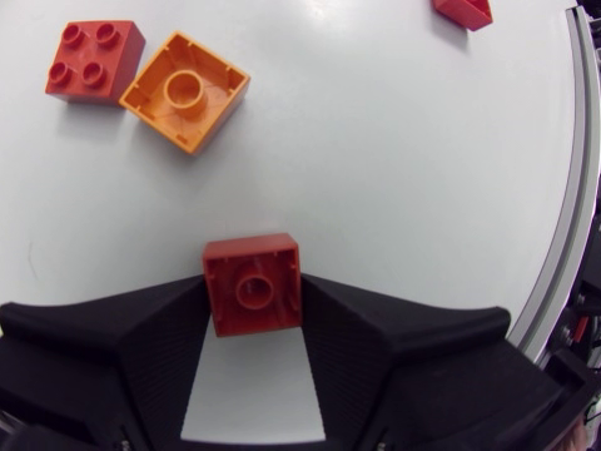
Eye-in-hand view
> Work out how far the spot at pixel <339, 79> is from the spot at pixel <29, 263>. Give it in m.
They're about 0.170 metres apart.
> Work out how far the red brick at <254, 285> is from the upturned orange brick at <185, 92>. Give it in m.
They're about 0.073 metres apart.
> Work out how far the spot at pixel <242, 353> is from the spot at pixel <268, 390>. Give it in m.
They're about 0.029 metres apart.
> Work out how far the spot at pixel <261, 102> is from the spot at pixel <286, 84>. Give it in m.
They're about 0.013 metres apart.
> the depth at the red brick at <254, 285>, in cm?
Somewhere near 9.9 centimetres.
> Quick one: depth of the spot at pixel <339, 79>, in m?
I'd say 0.110 metres.
